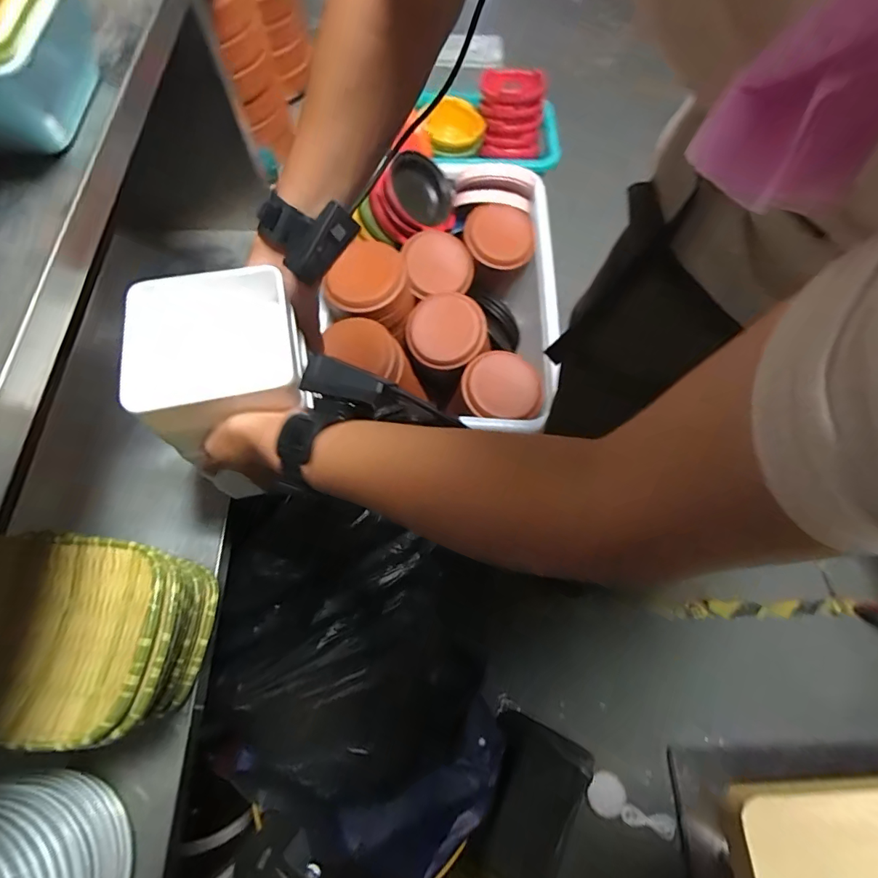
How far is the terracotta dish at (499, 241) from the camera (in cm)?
110.7
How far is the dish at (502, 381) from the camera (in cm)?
98.7
